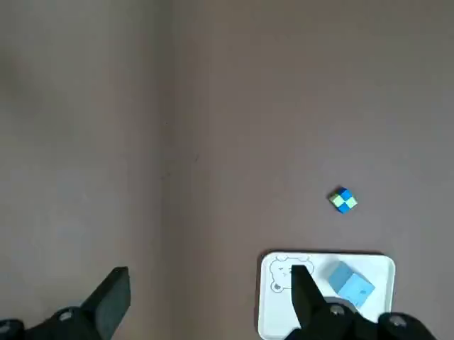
How wide is the checkered cube located at (342, 198), so I know how far to open the claw?
1: 100mm
2: 48mm
3: 209mm
2: 48mm
How far is the checkered cube located at (342, 198) to the blue block located at (349, 283)?
1: 180mm
2: 94mm
1: 180mm
